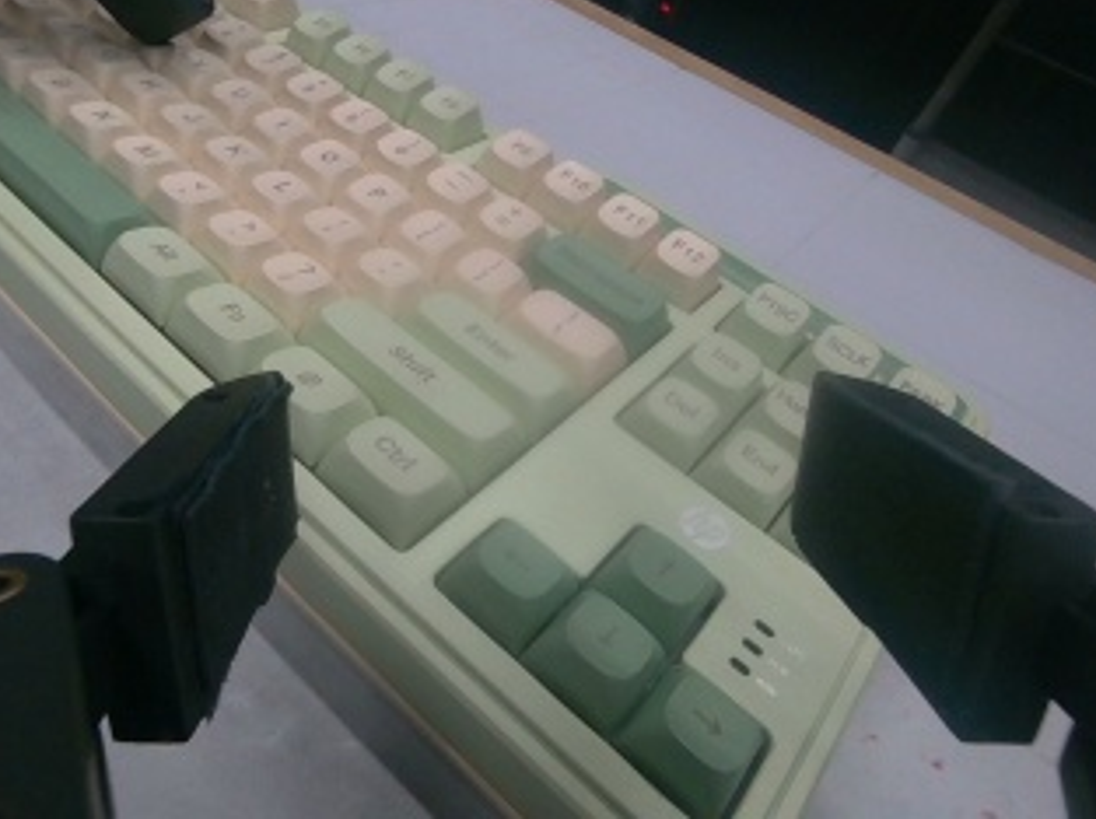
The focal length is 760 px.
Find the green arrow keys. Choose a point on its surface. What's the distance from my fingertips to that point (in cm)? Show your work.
Where the fingertips would meet: at (545, 443), depth ≈ 11.2 cm
Green arrow keys: at (604, 631), depth ≈ 12.2 cm
Ahead = object depth − fingertip depth = 12.2 − 11.2 = 1.0 cm
Right of the fingertips ≈ 1.0 cm
Down from the fingertips ≈ 3.1 cm
Straight-line distance = √(ahead² + right² + down²) = √(1.0² + 1.0² + 3.1²) = 3.4 cm
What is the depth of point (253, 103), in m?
0.21
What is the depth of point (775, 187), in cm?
33.4
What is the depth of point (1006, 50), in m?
1.26
